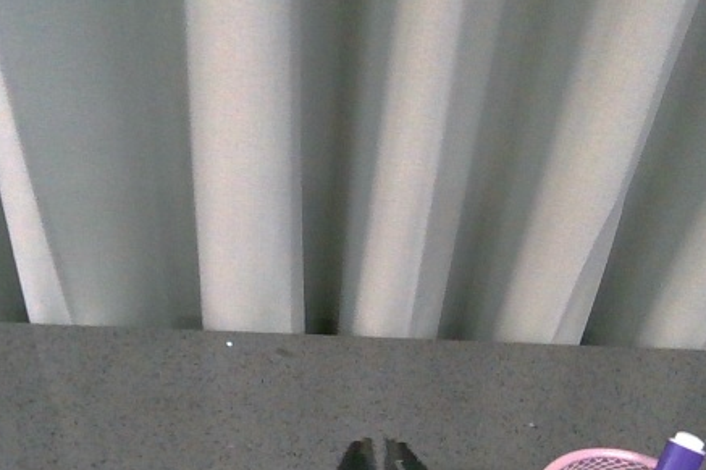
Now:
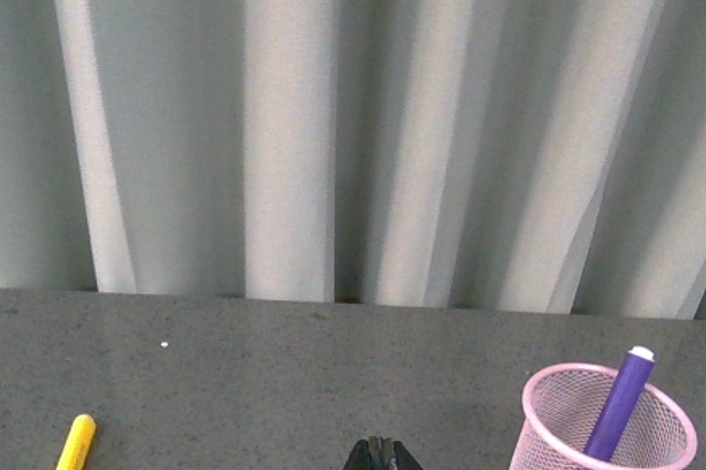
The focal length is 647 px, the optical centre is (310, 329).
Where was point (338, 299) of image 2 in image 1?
[310, 327]
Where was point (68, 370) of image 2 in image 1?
out of view
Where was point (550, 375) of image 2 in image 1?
[567, 465]
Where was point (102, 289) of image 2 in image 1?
[32, 320]
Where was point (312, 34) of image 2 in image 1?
[267, 16]
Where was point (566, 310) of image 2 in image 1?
[575, 340]
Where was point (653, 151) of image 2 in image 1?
[681, 155]
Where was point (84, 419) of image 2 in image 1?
out of view
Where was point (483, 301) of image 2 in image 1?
[479, 328]
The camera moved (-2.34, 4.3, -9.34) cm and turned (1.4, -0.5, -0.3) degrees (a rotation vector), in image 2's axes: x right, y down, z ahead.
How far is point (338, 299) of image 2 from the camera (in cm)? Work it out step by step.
Same point in image 1: (310, 327)
Lens distortion: small
With the camera's turn undone = (310, 327) rotated by (-1.4, 0.5, 0.3) degrees = (316, 343)
Disparity in y = 343 − 299 = 44 px
Pixels from centre = 343 − 329 = 14 px
Depth = (focal length × move down − pixels from centre × move ahead) ÷ disparity = (647 × 4.3 − 14 × (-9.34)) ÷ 44 = (2782.1 − (-130.76)) ÷ 44 = 2912.86 ÷ 44 = 66.2 cm
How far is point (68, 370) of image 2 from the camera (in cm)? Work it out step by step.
Same point in image 1: out of view, so can't triangulate
Estimated depth ≈ 52.6 cm
